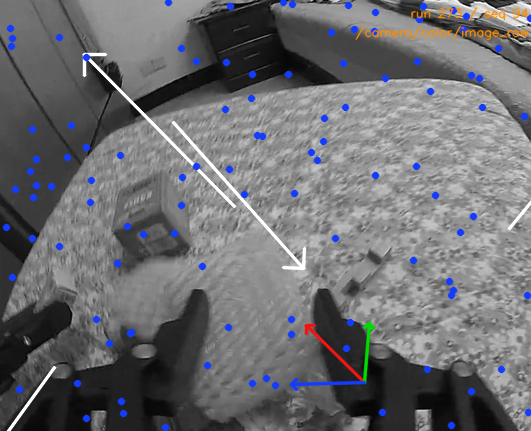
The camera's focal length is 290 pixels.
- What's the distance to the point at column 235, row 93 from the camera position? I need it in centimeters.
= 169.1
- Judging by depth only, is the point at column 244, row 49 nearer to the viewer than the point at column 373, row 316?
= No.
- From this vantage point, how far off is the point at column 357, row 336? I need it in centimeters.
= 8.3
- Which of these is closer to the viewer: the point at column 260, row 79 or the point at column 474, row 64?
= point at column 474, row 64
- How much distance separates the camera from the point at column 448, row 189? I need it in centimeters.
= 19.0
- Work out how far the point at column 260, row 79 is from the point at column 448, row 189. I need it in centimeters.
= 173.3
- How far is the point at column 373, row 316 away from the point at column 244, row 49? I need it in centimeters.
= 175.8
